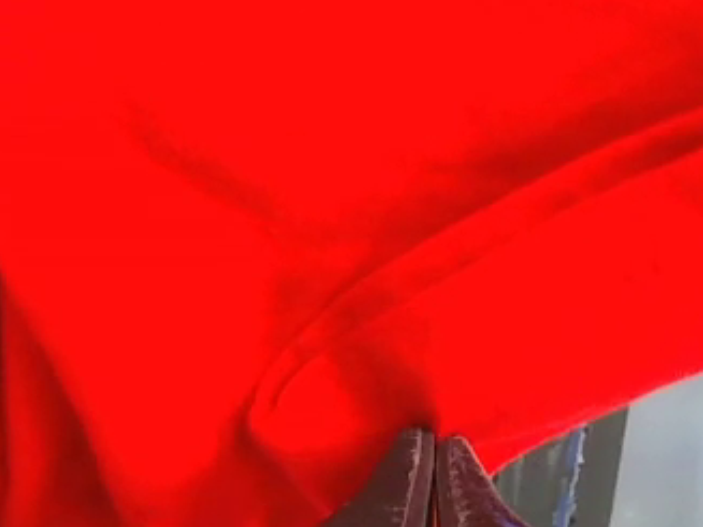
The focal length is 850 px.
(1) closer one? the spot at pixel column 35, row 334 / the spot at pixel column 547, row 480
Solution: the spot at pixel column 35, row 334
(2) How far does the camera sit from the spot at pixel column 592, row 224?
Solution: 127 millimeters
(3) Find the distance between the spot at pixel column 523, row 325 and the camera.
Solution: 133 millimeters
